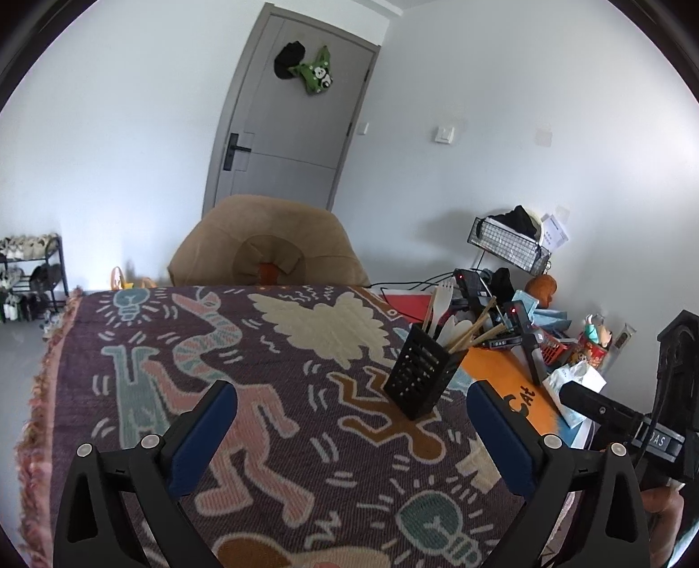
<question>Depth reading at the spot at (428, 363)? (in mm) Return JSON.</question>
<answer>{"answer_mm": 337}</answer>
<question>Point to the patterned purple cloth. Return JSON.</question>
<answer>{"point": [268, 349]}</answer>
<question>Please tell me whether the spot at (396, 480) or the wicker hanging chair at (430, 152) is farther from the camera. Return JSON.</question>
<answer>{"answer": null}</answer>
<question>How far into the scene is the spot at (159, 347), counting from the camera? (in mm) Return JSON.</question>
<answer>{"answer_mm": 329}</answer>
<question>Find a tan chair. Give the pixel, then the depth in mm. Return JSON.</question>
<answer>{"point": [268, 248], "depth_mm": 767}</answer>
